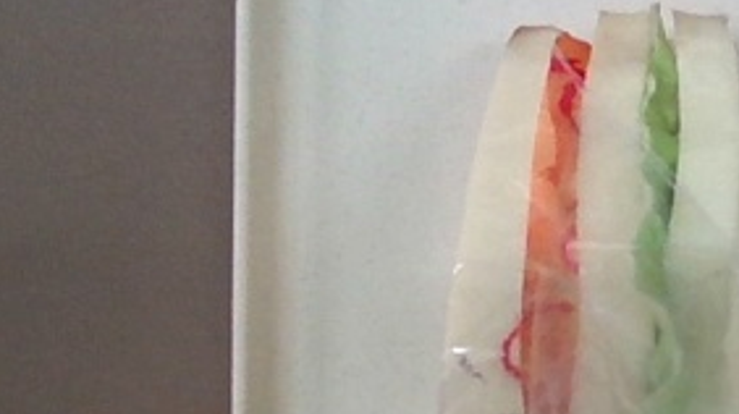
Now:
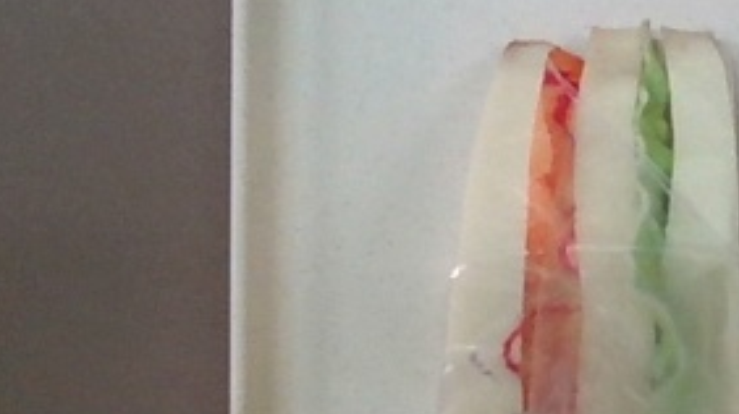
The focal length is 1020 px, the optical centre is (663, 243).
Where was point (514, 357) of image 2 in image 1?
[513, 358]
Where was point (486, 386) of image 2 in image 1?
[476, 389]
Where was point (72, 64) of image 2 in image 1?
[77, 76]
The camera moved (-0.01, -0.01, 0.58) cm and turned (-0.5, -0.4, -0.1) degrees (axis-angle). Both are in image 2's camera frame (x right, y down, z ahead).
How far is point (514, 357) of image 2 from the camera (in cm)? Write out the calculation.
In image 1: (513, 358)
Lens distortion: small
Without the rotation = (513, 358) rotated by (0.5, 0.4, 0.1) degrees = (520, 349)
Parallax in y = 349 − 357 = -8 px, too small to triangulate
Estimated depth ≈ 15.6 cm
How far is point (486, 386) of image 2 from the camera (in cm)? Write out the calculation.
In image 1: (476, 389)
Lens distortion: small
Without the rotation = (476, 389) rotated by (0.5, 0.4, 0.1) degrees = (483, 379)
Parallax in y = 379 − 386 = -7 px, too small to triangulate
Estimated depth ≈ 15.3 cm
